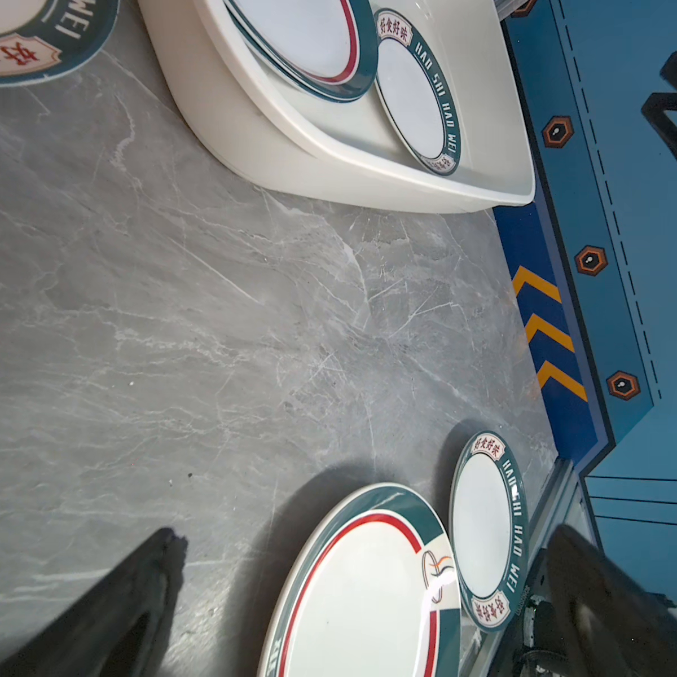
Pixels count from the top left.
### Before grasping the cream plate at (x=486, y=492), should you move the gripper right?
Yes.

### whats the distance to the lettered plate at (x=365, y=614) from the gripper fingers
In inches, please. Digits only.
9

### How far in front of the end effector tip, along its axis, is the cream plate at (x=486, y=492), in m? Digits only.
0.25

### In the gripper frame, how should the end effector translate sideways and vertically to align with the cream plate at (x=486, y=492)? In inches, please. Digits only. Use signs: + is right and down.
(6, 10)

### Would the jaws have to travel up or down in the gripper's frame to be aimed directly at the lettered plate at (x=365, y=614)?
down

